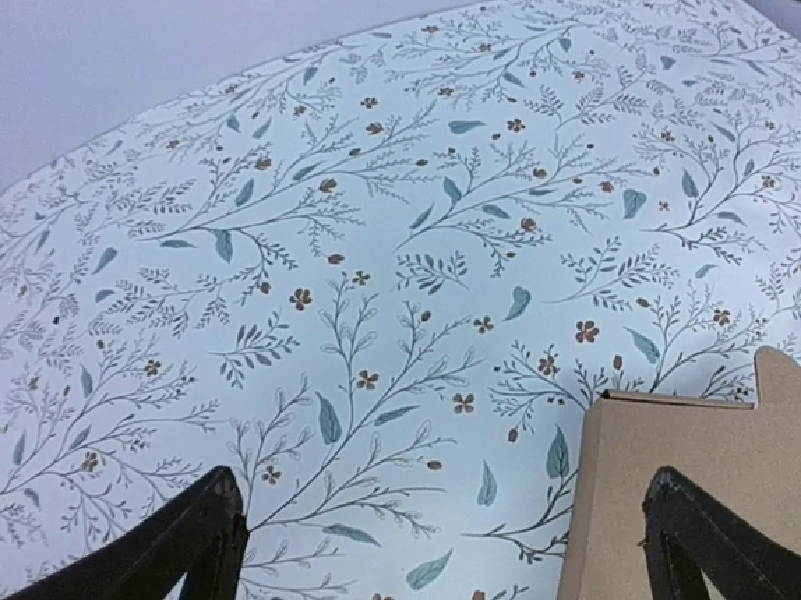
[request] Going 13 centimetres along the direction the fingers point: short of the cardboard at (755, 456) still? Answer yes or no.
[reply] No
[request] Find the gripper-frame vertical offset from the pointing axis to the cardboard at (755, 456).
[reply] 9.1 centimetres down
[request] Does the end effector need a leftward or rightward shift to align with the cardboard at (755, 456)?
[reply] Right
